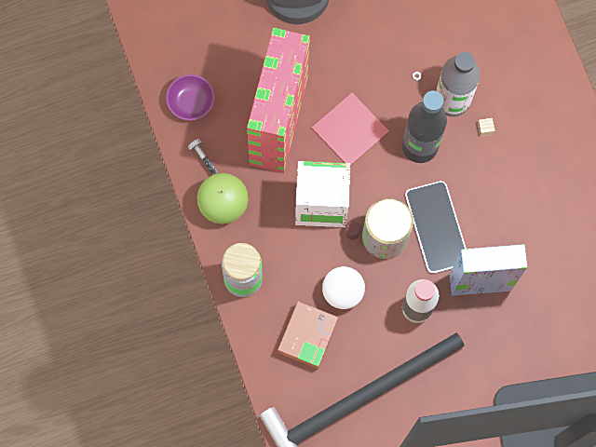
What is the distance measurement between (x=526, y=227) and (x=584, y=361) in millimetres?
234

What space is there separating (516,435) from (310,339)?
0.35m

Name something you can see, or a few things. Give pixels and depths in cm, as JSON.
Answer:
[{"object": "bottle", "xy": [420, 301], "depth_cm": 240.5}, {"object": "cylinder", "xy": [352, 230], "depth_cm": 252.5}]

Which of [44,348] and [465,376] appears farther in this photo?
[44,348]

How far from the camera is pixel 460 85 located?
2.47 meters

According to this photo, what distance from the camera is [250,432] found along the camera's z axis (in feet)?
10.10

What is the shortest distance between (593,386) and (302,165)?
574 millimetres

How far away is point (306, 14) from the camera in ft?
8.56

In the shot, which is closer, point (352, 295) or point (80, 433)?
point (352, 295)

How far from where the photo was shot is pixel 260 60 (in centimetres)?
262.5

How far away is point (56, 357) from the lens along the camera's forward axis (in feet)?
10.21

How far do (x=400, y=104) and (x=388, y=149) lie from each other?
0.261ft

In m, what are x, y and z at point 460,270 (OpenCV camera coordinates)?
(0.246, 0.071, 2.401)

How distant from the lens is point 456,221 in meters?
2.55

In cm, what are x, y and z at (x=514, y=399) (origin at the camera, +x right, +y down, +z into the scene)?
(33.8, 27.6, 248.2)

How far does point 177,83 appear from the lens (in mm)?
2596

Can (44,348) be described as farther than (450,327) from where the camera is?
Yes

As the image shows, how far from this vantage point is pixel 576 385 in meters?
2.49
